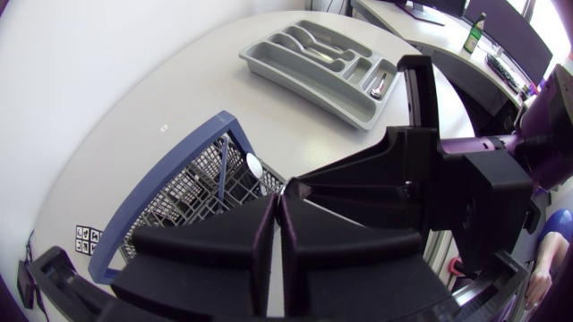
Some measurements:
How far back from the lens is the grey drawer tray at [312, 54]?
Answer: 51.2 cm, roughly.
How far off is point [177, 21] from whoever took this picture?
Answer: Approximately 54.0 cm.
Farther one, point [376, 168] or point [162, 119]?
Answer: Farther: point [162, 119]
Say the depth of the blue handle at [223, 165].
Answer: Around 19.1 cm.
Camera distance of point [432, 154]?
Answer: About 9.0 cm from the camera.
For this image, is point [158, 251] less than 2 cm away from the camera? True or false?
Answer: False.
